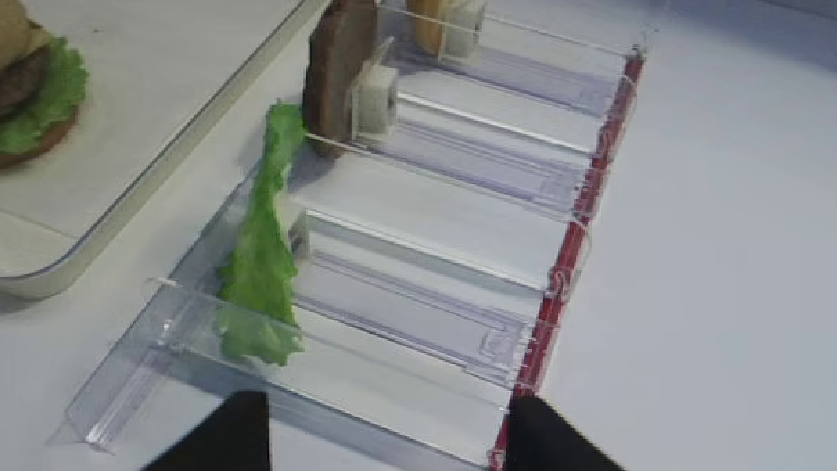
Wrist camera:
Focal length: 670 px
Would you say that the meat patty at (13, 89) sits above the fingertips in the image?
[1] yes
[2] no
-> [1]
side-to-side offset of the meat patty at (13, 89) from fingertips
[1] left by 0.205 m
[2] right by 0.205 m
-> [1]
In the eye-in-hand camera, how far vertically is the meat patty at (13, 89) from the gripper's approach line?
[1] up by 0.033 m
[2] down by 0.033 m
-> [1]
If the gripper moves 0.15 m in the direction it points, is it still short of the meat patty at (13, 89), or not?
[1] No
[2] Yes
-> [2]
